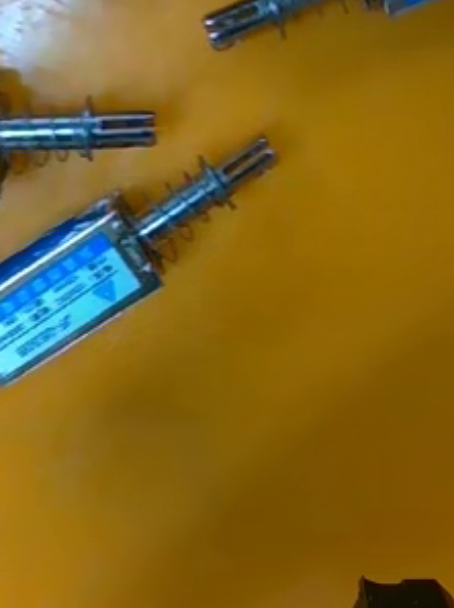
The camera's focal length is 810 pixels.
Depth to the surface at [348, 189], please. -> It's 126 mm away.
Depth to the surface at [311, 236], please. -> It's 128 mm away.
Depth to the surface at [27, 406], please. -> It's 137 mm away.
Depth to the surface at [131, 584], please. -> It's 149 mm away.
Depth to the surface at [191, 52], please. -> It's 118 mm away.
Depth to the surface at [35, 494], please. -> It's 143 mm away.
